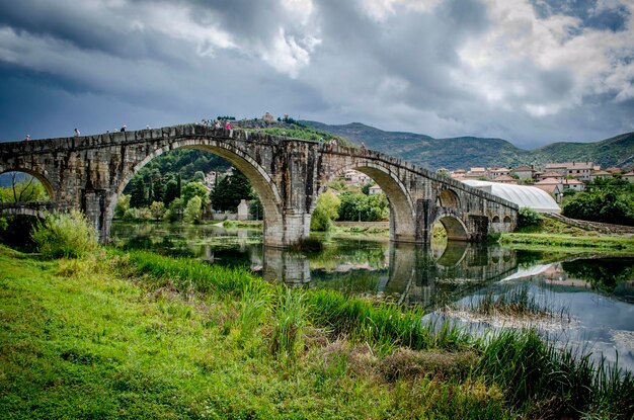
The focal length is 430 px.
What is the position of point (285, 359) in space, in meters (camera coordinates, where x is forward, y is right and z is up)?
(6.16, -0.46, -2.17)

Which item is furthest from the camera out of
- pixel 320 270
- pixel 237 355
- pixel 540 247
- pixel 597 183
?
pixel 597 183

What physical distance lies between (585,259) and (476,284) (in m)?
12.5

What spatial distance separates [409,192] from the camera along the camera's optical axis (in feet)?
109

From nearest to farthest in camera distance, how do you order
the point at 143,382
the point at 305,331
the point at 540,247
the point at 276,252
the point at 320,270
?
the point at 143,382, the point at 305,331, the point at 320,270, the point at 276,252, the point at 540,247

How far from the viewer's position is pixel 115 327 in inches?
263

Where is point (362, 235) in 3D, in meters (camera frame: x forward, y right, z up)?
(44.28, 4.68, -2.63)

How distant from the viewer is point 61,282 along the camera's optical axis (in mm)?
9281

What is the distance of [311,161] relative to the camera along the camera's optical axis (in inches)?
1069

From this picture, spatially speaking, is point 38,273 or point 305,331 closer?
point 305,331

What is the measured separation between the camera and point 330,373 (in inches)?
230

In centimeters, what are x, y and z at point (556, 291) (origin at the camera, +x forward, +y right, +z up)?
(1515, 851, -291)

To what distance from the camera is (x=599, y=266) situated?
2170 centimetres

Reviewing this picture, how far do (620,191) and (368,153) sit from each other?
41989 millimetres

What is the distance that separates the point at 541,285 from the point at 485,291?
3.03 meters

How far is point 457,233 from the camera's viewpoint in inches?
1538

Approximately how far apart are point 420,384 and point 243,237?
32.2 metres

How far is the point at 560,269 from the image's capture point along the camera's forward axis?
2073 cm

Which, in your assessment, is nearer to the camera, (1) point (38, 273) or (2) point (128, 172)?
(1) point (38, 273)

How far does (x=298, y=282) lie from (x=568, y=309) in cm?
868

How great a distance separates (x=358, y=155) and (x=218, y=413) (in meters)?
26.4

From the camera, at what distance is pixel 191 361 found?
226 inches
